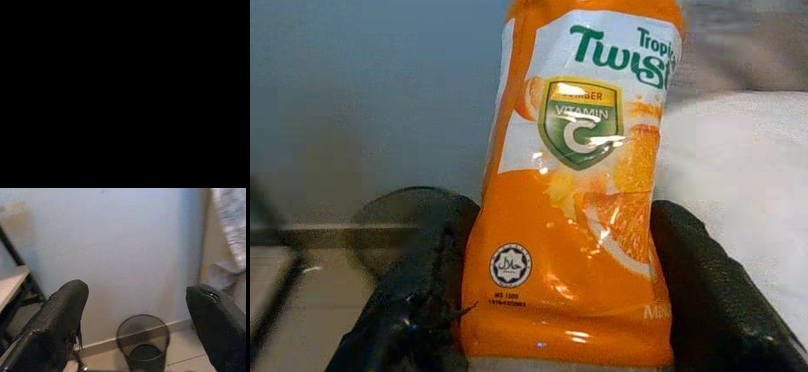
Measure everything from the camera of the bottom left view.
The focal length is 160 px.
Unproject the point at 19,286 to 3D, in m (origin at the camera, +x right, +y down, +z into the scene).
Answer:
(-0.353, 0.019, 0.524)

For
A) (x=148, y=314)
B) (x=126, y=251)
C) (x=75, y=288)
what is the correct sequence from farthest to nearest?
(x=148, y=314)
(x=126, y=251)
(x=75, y=288)

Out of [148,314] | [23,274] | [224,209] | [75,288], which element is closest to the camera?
[75,288]

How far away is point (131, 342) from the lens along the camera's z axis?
3.006 feet

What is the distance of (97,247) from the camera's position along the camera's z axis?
647 millimetres

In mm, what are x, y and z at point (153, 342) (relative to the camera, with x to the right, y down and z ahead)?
(171, 360, 910)

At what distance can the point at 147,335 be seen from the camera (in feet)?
2.992

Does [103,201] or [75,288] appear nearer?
[75,288]

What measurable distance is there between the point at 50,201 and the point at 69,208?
6.4 centimetres

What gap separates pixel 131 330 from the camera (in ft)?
2.916

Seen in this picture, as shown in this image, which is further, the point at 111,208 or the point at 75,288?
the point at 111,208

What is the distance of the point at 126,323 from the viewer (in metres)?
0.862

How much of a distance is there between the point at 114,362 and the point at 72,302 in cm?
92.6

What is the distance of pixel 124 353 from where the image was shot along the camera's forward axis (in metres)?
0.744

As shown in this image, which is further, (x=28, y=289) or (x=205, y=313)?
(x=28, y=289)

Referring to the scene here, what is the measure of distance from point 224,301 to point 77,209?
0.602 meters

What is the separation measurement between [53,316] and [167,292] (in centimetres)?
80.4

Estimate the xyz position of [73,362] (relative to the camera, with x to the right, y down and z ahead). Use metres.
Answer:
(-0.284, 0.456, 0.867)

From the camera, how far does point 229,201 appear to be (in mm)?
471

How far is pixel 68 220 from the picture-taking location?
1.898 feet

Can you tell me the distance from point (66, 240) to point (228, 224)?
0.566 meters

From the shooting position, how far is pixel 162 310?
2.840 ft
